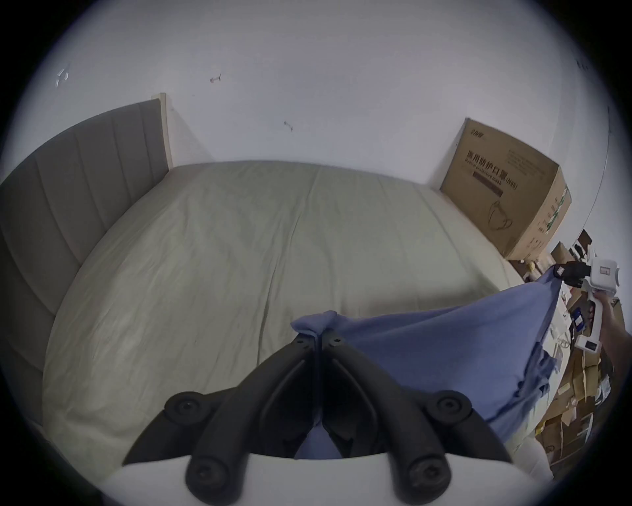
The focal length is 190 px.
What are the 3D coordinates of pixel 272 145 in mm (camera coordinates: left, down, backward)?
(197, -489, -738)

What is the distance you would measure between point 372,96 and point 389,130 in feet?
0.621

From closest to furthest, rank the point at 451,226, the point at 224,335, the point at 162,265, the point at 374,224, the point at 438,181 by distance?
1. the point at 224,335
2. the point at 162,265
3. the point at 374,224
4. the point at 451,226
5. the point at 438,181

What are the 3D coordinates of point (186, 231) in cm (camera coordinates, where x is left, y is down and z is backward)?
(30.6, -5.3, -37.1)

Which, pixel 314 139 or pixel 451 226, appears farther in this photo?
pixel 314 139

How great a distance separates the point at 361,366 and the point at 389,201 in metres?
0.654

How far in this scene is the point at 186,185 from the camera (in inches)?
21.18

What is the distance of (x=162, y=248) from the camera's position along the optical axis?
32.1 cm

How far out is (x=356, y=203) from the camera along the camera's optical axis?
571 millimetres

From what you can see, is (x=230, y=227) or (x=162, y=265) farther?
(x=230, y=227)

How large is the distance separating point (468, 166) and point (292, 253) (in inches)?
41.15

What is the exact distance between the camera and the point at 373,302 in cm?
31.2

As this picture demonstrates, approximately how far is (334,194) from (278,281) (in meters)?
0.381

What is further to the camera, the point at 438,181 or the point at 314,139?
the point at 438,181

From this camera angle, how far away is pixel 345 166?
845mm

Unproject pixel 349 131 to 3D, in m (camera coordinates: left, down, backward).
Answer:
(-0.152, -0.553, -0.724)

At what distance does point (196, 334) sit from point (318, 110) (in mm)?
865

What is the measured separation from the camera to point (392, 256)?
0.408 m

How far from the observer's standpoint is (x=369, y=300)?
313mm

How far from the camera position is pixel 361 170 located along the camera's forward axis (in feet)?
2.775

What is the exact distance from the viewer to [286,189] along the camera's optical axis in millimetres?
566

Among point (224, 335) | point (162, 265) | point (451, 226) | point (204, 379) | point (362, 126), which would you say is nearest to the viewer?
point (204, 379)

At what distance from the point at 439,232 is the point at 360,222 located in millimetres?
303
